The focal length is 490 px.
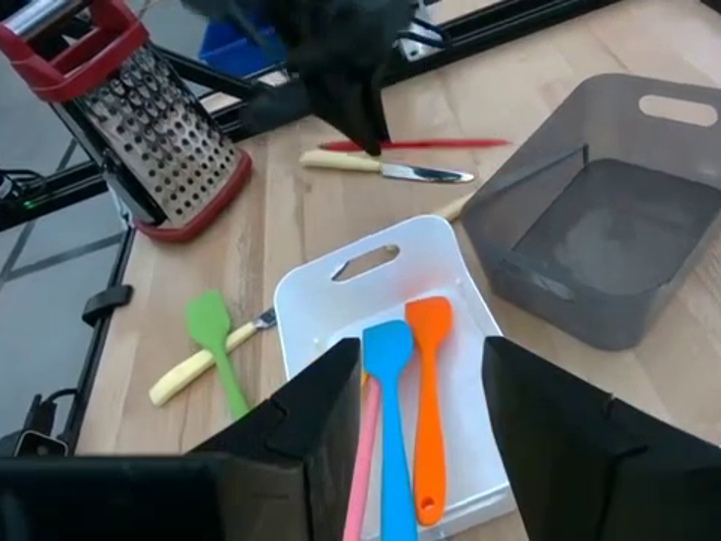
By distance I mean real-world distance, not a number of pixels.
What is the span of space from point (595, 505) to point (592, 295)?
0.250 meters

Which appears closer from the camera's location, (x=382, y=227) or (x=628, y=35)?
(x=382, y=227)

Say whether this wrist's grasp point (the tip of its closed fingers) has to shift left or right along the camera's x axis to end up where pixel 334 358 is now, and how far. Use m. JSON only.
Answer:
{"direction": "left", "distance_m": 0.018}

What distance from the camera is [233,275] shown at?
19.87 inches

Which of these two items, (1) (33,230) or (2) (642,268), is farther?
(1) (33,230)

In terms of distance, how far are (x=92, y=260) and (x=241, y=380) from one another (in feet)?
6.647

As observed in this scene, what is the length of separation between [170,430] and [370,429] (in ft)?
0.709

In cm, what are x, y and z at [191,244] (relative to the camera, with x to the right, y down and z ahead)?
(-19.5, -3.1, 56.3)

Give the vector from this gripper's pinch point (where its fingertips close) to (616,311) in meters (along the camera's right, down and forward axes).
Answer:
(0.142, 0.006, 0.178)

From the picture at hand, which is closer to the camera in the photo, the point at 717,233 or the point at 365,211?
the point at 717,233

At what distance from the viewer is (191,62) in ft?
1.957

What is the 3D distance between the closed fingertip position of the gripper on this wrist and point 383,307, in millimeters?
291

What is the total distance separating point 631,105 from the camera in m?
0.391

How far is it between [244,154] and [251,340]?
10.89 inches

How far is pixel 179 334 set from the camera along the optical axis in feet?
1.563

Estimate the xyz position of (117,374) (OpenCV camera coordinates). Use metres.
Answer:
(-0.234, 0.101, 0.470)

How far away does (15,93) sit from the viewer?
139.49 inches

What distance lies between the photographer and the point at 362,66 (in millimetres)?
364

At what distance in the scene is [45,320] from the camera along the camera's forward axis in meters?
1.973

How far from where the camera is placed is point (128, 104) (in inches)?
18.65

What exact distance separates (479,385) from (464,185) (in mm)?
215

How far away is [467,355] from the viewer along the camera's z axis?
35.4cm

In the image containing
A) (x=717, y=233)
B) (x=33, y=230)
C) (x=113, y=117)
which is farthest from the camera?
(x=33, y=230)

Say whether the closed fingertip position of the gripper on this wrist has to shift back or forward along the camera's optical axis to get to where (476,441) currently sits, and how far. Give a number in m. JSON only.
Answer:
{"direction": "forward", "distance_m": 0.206}

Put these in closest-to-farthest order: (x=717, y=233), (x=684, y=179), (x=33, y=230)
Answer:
(x=717, y=233) → (x=684, y=179) → (x=33, y=230)

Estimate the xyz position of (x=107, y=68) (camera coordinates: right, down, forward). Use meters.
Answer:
(-0.235, -0.188, 0.451)

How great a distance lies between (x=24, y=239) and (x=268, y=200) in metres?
2.485
